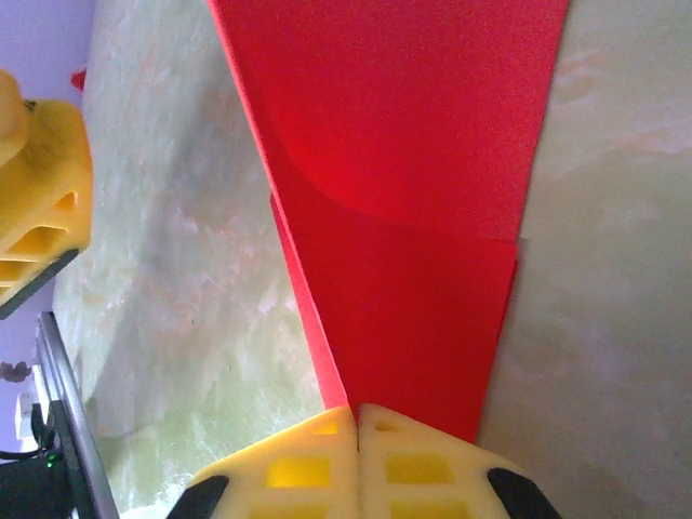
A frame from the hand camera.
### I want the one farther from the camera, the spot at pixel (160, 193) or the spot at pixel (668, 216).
I think the spot at pixel (160, 193).

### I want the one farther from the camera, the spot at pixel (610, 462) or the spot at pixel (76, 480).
I think the spot at pixel (76, 480).

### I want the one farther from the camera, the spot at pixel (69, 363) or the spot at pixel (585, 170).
I think the spot at pixel (69, 363).

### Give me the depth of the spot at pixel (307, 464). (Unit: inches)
The depth is 2.8 inches.

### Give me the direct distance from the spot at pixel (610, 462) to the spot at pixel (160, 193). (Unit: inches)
Approximately 10.0 inches.

